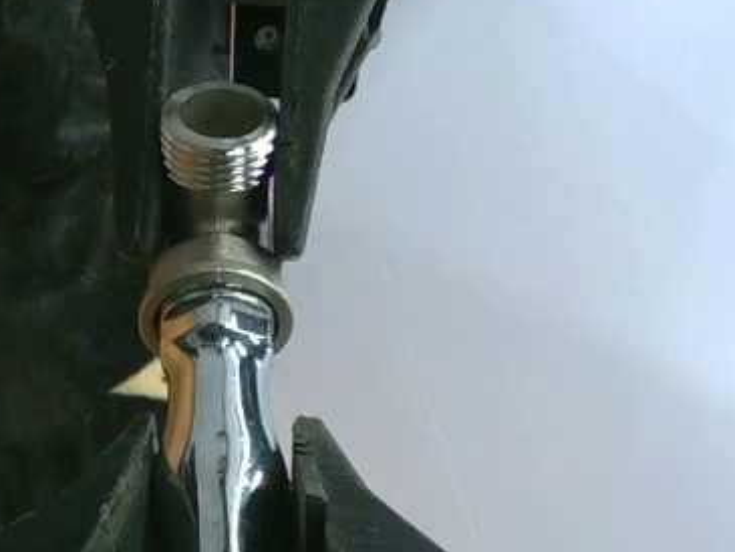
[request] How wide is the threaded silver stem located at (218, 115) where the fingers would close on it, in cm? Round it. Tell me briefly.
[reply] Around 2 cm across.
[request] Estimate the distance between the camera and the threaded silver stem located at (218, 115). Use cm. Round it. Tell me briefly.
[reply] About 15 cm from the camera.
